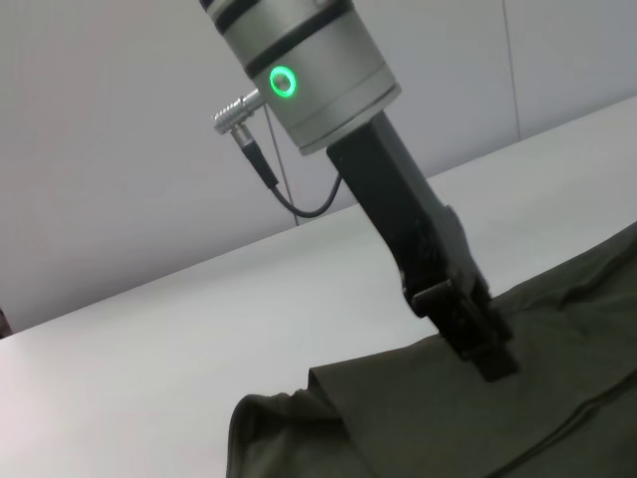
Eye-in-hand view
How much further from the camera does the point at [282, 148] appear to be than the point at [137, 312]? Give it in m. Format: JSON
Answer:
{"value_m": 0.118}
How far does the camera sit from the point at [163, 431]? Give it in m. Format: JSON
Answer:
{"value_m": 0.474}
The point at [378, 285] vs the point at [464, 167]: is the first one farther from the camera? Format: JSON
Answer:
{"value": false}
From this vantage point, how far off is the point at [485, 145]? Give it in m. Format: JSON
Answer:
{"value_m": 0.940}
